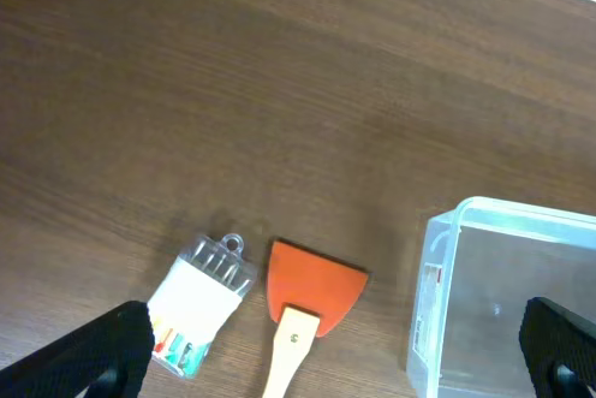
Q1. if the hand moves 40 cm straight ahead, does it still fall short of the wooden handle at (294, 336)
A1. No

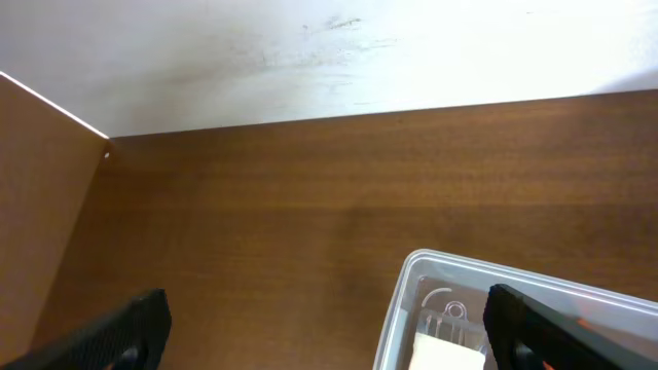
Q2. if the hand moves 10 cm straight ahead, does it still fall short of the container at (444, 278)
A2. Yes

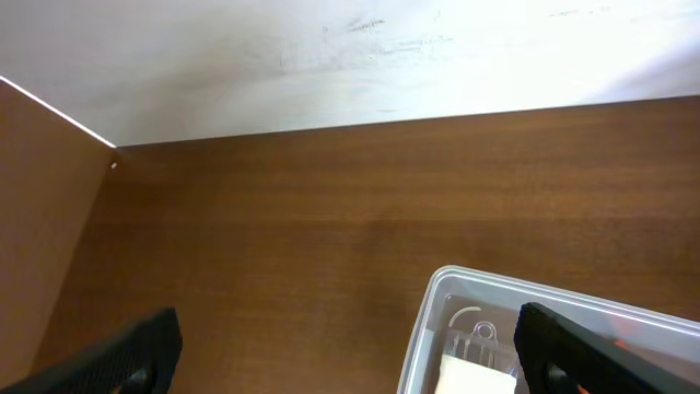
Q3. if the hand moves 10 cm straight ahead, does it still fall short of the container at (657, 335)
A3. Yes

